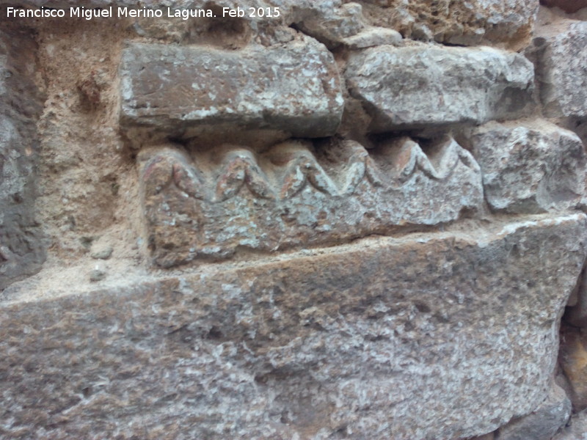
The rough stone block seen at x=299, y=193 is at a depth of ninety-four centimetres.
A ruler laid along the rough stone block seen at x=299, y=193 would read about forty-three centimetres.
